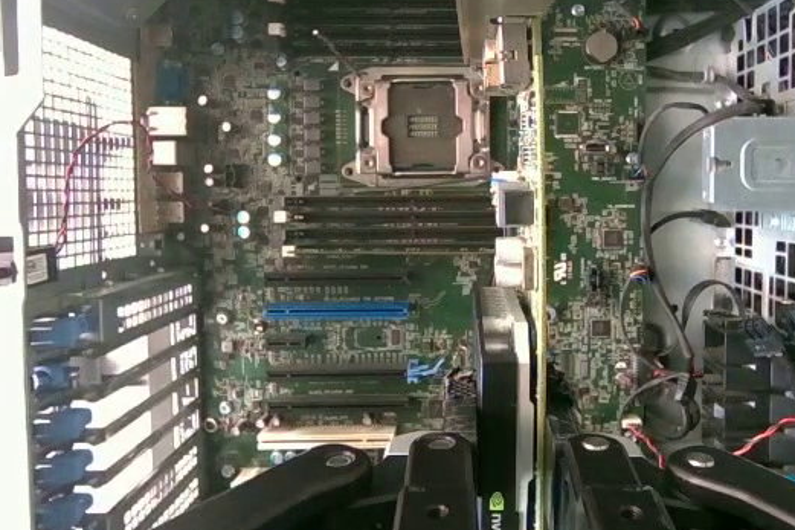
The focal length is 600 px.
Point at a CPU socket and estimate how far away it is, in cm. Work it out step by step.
Position in the image: (423, 118)
Opposite edges: (356, 127), (487, 127)
Apparent span = 487 - 356 = 131 px
True span ≈ 8.2 cm
Depth = focal length × true span / apparent span = 600 × 8.2 / 131 = 37.6 cm
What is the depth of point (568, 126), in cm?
38.6
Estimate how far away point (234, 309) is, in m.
0.383
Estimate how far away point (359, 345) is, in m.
0.387
